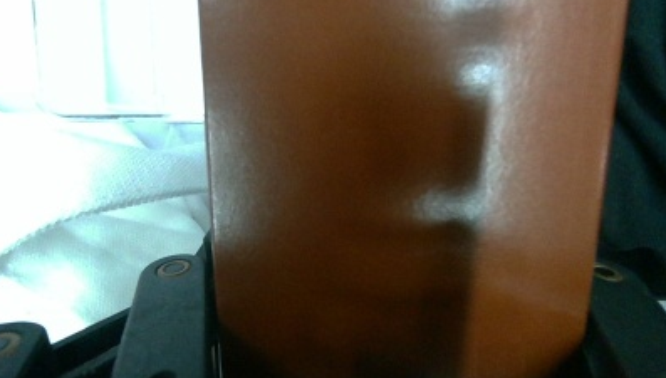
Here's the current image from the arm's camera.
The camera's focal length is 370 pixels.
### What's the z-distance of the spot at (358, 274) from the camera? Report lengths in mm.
~63mm

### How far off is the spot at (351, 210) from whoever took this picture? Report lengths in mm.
~61mm

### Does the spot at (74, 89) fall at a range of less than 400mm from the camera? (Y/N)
Y

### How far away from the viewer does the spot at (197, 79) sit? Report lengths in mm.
~192mm

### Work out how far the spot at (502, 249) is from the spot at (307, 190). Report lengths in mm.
~34mm

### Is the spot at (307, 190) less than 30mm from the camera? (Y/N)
N

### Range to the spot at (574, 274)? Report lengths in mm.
~60mm

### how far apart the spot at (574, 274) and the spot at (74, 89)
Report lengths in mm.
~233mm

